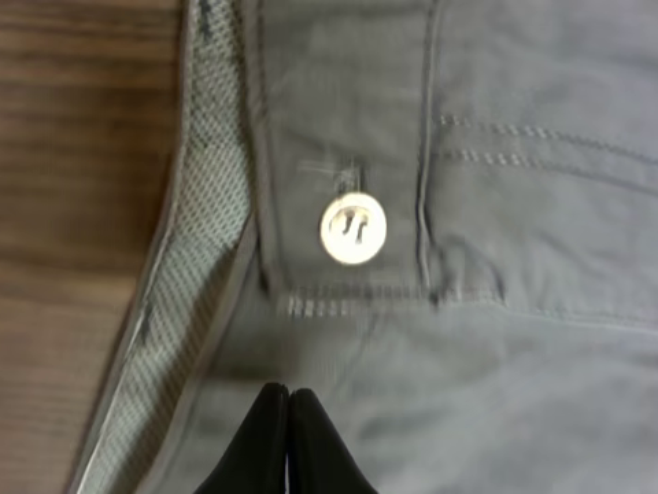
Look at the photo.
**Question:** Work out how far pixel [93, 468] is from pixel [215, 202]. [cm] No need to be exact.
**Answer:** 8

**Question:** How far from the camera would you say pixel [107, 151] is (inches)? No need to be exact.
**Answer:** 4

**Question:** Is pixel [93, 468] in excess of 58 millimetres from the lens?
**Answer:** Yes.

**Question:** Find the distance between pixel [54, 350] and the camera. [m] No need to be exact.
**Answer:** 0.10

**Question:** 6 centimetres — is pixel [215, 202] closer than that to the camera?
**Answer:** No.

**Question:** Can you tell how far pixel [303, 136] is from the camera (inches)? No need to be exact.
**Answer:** 4

